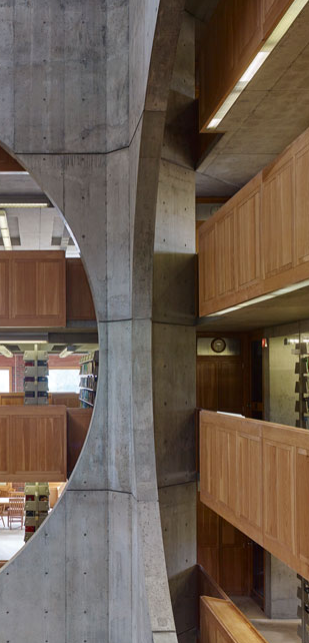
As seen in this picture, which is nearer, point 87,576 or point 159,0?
point 159,0

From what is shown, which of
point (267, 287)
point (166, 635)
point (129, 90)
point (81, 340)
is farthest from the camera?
point (81, 340)

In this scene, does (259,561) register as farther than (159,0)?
Yes

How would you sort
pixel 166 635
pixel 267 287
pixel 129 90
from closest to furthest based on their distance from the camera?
pixel 267 287 → pixel 166 635 → pixel 129 90

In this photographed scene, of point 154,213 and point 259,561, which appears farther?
point 259,561

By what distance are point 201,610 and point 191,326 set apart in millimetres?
3336

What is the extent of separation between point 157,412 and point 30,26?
4.58 m

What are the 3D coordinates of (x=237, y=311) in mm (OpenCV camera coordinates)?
(894, -103, 10046)

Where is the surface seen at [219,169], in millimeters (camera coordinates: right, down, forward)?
(916, -2123, 13124)

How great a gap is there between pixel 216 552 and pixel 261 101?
8147 millimetres

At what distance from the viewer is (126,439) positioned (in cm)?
1049

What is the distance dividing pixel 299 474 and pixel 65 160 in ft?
18.2

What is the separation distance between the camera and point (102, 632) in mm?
10842

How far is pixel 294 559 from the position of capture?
259 inches

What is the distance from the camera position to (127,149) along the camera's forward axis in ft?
34.0

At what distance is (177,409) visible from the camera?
10944 mm

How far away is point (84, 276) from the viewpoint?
1237 cm

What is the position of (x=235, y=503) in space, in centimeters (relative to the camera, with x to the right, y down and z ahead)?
(76, 168, 873)

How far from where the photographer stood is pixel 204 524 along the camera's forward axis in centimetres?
1493

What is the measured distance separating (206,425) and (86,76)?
13.6 feet

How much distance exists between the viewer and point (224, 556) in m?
15.0

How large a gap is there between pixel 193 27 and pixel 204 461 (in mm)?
4908

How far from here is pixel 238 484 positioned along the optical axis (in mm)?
8565
